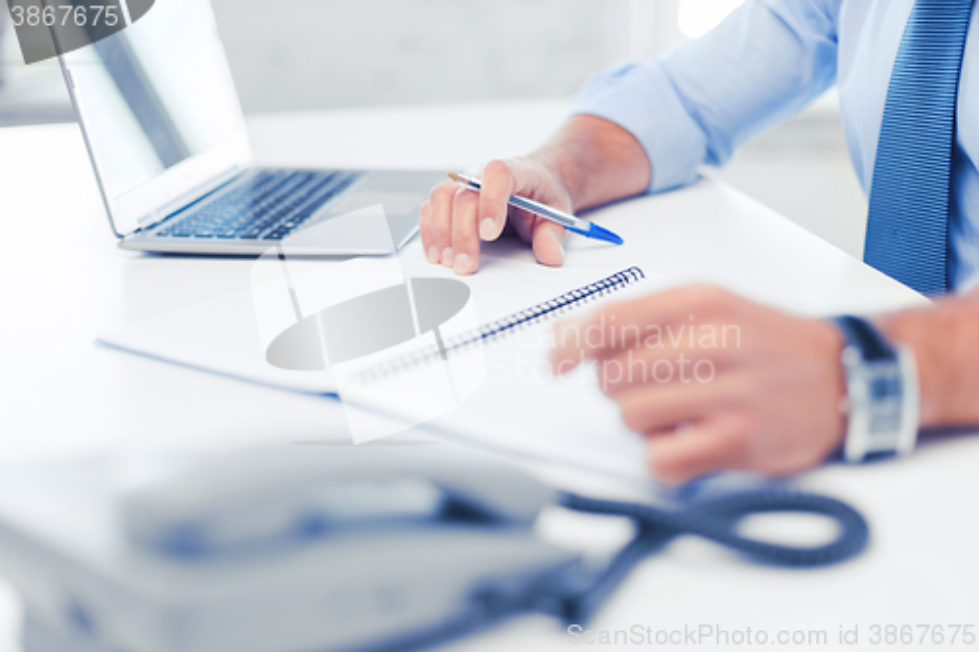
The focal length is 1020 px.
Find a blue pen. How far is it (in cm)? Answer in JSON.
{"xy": [547, 212], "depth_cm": 79.0}
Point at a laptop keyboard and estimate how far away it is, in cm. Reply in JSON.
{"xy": [261, 206], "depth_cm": 90.5}
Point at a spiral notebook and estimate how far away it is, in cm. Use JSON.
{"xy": [506, 324], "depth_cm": 62.3}
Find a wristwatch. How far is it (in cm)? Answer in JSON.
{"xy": [878, 392], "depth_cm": 48.7}
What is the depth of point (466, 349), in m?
0.587
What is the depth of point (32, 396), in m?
0.616
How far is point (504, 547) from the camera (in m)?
0.430
